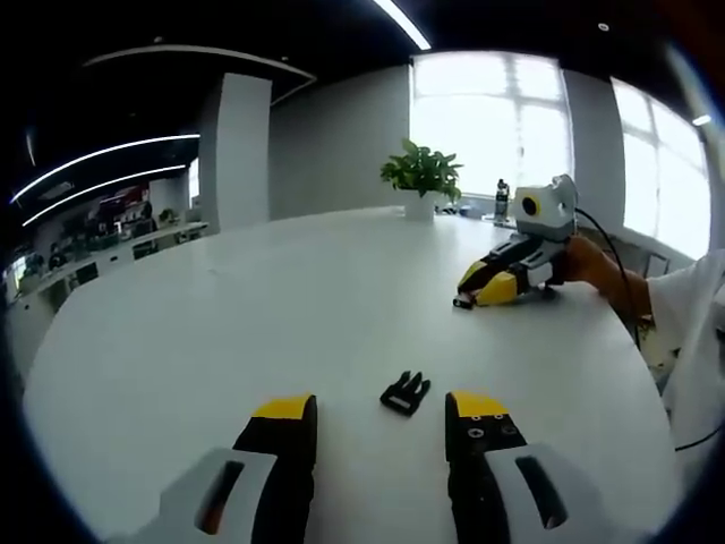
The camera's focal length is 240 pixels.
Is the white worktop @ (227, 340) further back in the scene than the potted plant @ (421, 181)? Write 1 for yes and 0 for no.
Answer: 0
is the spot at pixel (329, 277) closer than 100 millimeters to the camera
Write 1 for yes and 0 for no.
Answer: 0
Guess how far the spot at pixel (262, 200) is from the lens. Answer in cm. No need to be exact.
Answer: 270 centimeters
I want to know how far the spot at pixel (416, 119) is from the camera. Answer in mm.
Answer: 2105 millimeters
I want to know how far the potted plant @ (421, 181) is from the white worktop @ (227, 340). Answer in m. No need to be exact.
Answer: 0.94 meters
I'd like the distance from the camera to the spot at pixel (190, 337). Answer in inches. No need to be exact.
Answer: 7 inches
